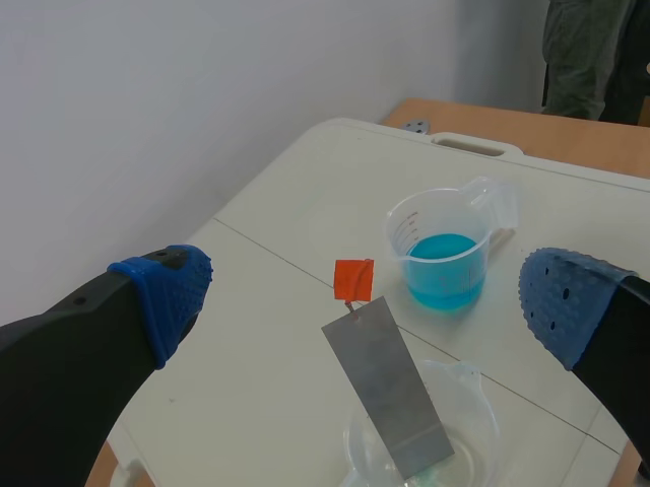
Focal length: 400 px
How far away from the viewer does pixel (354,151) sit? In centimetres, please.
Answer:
About 60.0 cm from the camera.
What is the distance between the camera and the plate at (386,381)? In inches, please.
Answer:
It's roughly 10.5 in from the lens.
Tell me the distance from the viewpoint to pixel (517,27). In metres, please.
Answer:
Looks like 1.414 m.
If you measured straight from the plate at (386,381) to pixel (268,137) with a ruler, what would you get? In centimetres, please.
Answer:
The distance is about 64.0 cm.
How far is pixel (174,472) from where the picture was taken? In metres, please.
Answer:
It's 0.366 m away.
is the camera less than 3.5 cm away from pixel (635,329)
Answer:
no
